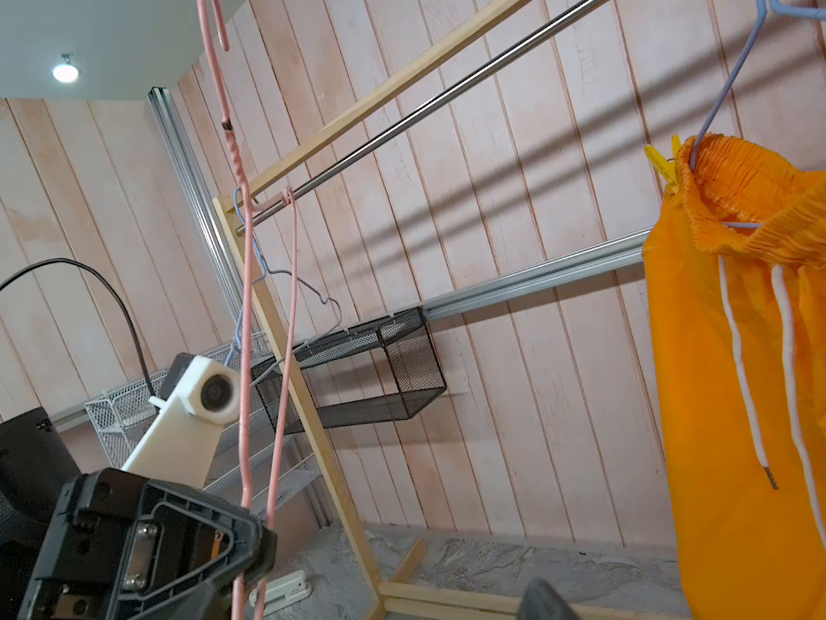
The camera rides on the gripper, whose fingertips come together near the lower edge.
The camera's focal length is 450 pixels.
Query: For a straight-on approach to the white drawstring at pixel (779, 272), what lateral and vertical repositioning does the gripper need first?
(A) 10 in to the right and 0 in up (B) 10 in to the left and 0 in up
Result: A
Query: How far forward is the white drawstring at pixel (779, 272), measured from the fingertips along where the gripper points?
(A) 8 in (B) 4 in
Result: A
